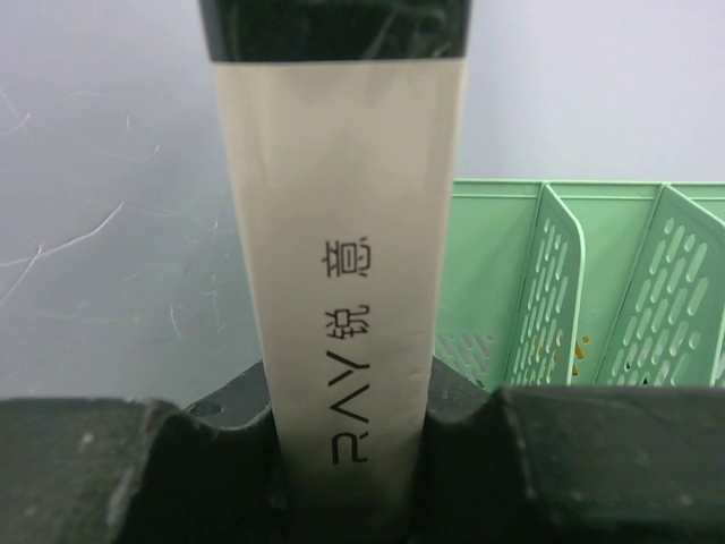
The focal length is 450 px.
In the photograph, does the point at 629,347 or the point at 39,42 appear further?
the point at 629,347

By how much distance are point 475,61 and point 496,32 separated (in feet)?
0.091

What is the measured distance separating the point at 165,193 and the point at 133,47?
0.226 ft

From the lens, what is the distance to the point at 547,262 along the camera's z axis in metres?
0.285

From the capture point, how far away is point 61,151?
17.9 cm

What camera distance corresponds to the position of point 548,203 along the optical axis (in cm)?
28.4

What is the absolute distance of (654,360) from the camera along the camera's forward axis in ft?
1.007

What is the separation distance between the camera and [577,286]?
0.247 metres

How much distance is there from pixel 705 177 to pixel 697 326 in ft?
0.552

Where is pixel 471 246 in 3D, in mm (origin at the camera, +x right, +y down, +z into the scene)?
(77, -20, 318)

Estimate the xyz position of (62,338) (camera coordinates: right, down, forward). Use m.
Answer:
(-0.134, 0.028, 0.195)

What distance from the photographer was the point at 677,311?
0.284 meters

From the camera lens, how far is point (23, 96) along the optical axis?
0.163m

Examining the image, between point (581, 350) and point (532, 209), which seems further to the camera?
point (581, 350)

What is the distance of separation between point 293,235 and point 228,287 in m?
0.261

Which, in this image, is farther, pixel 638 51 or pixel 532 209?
pixel 638 51

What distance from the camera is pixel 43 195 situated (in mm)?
176
